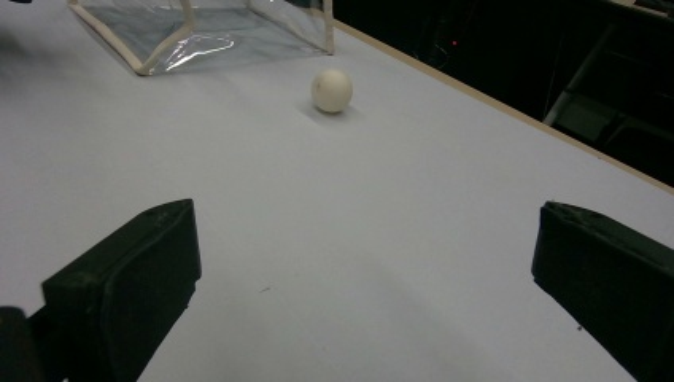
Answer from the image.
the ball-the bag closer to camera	the ball
